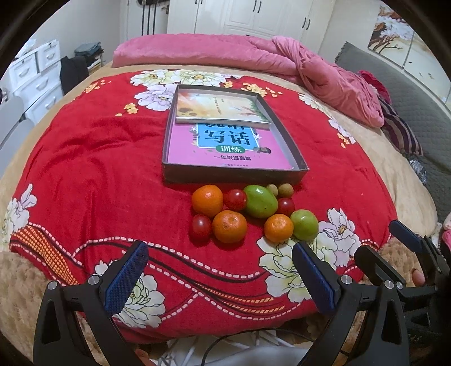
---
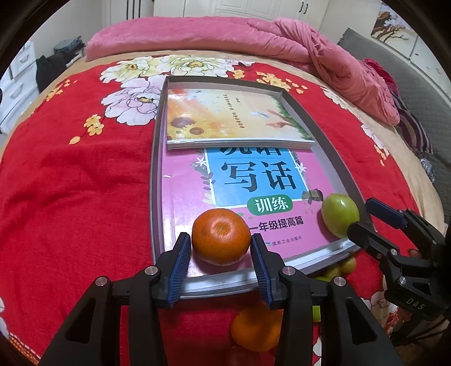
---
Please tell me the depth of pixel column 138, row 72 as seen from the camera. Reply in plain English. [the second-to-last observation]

43.7 centimetres or so.

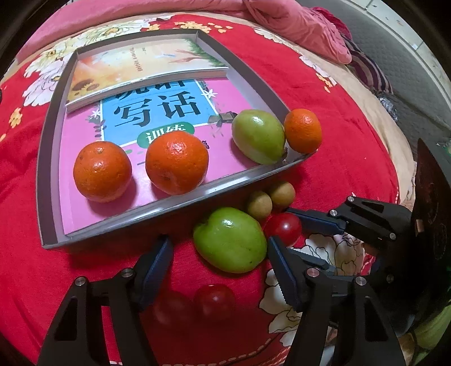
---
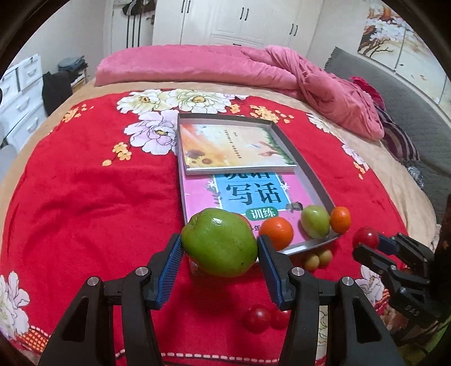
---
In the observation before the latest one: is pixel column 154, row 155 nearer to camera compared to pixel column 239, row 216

Yes.

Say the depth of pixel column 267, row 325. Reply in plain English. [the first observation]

Approximately 17.6 centimetres.

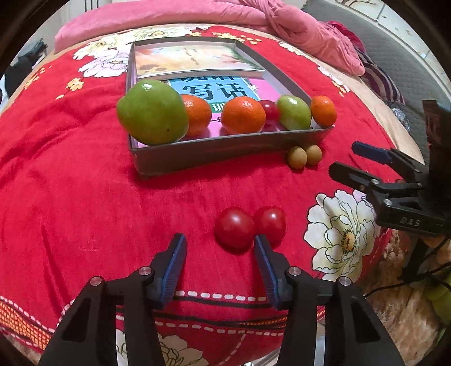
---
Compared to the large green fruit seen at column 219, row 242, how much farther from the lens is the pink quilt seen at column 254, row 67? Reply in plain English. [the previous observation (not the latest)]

About 51.3 centimetres.

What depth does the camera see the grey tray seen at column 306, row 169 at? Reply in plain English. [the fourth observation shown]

Its depth is about 29.4 centimetres.

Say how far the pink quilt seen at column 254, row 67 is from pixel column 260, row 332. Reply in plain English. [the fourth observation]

Roughly 84.2 centimetres in a straight line.

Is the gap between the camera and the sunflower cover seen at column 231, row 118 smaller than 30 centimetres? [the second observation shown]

Yes.

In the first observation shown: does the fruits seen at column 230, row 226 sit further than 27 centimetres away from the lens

No.

